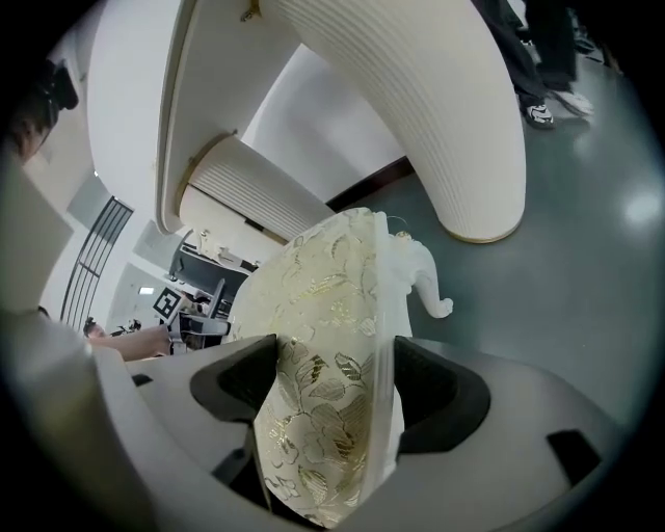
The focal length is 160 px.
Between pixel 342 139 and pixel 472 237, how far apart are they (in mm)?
675

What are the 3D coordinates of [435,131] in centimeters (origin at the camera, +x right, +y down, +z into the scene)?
(16.4, -20.8, 18.0)

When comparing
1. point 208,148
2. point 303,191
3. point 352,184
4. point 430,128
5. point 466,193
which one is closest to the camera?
point 430,128

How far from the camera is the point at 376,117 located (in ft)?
1.658

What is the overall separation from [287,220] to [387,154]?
566mm

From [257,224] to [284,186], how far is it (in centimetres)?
17.2

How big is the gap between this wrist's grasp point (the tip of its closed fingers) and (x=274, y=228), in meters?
0.481

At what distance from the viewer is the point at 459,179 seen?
0.758 feet

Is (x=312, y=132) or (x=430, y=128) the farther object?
(x=312, y=132)

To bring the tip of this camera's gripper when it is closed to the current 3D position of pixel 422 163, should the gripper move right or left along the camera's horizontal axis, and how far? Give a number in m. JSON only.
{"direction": "right", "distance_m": 0.193}

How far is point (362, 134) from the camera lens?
1.924 feet

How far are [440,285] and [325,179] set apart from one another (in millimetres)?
799

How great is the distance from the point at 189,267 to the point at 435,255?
2.222 m

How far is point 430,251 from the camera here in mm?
461

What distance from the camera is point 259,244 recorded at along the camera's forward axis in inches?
20.00

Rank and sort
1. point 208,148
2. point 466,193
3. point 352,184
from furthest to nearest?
point 352,184 → point 208,148 → point 466,193

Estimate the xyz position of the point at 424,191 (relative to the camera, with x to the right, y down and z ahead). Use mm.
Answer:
(381, -293, 571)

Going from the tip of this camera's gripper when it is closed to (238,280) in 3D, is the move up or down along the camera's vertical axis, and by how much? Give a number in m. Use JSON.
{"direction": "down", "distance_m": 0.177}

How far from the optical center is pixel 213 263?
5.279ft

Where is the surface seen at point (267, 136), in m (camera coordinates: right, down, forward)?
(-0.351, -0.668, 0.670)

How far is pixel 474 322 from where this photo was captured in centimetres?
29.0

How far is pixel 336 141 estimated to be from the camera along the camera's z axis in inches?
25.43

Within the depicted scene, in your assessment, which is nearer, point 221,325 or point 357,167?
point 221,325

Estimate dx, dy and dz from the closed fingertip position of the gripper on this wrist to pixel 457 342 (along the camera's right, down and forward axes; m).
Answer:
(0.311, 0.145, 0.193)

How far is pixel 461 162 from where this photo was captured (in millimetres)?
200

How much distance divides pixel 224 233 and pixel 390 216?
65.8cm
